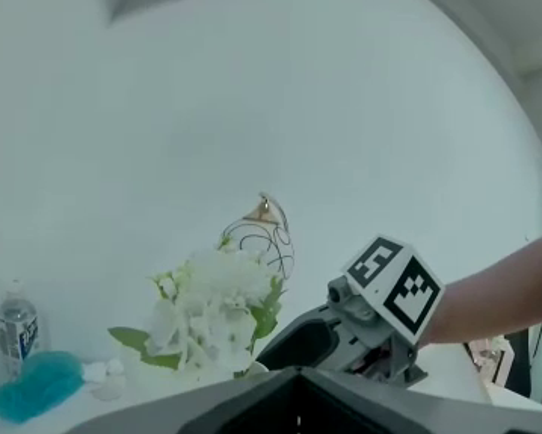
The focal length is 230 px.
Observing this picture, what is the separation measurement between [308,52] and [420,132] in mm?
408

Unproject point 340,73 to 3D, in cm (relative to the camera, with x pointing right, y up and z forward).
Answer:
(18.2, 40.5, 58.0)

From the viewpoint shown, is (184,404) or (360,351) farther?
(360,351)

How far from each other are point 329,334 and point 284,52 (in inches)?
25.72

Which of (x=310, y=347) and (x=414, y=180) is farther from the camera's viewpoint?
(x=414, y=180)

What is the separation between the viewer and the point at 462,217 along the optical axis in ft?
2.160

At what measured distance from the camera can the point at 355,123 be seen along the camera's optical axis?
578mm

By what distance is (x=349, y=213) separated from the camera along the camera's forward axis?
21.86 inches

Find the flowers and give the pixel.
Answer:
(206, 304)

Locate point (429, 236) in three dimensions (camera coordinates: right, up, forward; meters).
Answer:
(0.494, -0.048, 0.615)

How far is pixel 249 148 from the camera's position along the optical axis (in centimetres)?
50.2

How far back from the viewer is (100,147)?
1.384 ft

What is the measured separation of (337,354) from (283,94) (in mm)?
557

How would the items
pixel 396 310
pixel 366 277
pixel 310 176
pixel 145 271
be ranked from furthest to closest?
pixel 310 176, pixel 145 271, pixel 366 277, pixel 396 310

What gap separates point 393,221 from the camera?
1.923ft

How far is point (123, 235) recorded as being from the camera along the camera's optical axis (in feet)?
1.361

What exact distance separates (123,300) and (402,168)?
2.512 feet

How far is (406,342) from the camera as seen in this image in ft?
0.506
